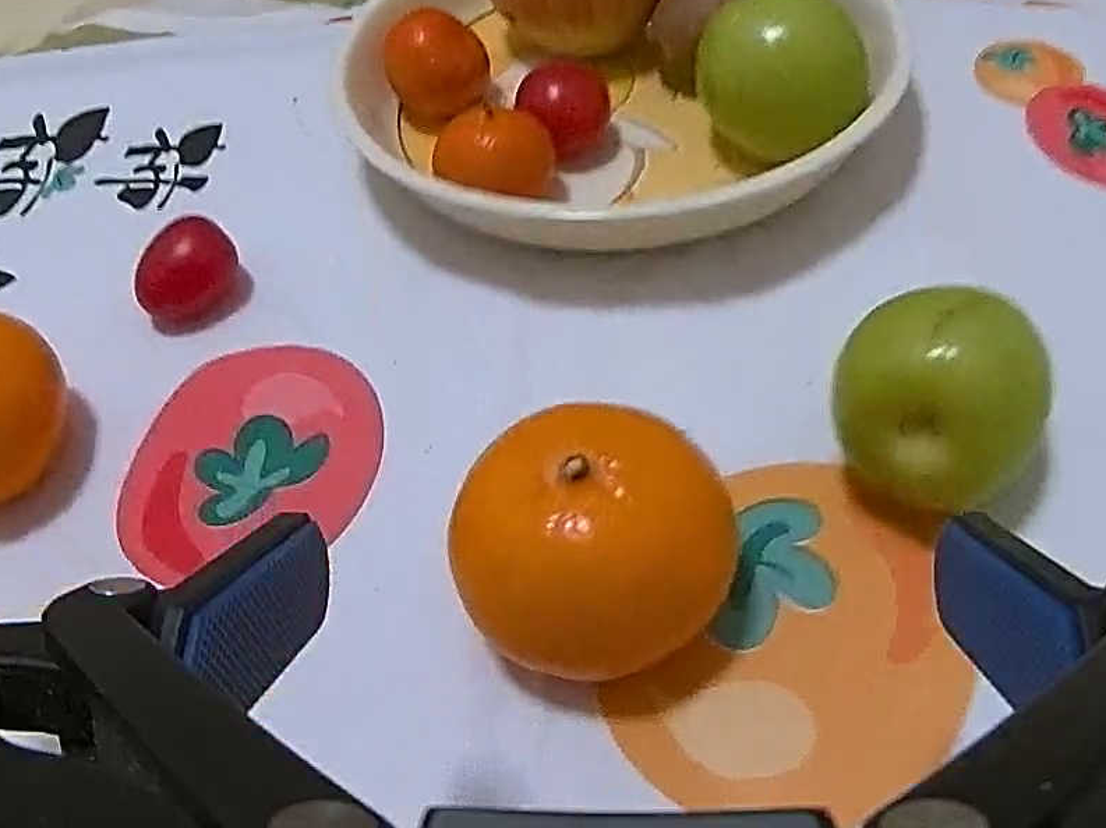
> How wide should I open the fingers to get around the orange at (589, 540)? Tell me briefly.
Somewhere near 5.9 centimeters.
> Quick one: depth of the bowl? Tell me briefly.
28.0 centimeters or so.
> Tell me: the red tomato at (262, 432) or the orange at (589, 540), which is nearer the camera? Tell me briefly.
The orange, it seems.
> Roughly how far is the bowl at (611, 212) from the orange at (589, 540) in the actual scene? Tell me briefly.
I get 10.7 centimeters.
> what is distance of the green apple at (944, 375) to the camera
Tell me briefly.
About 22.0 centimeters from the camera.
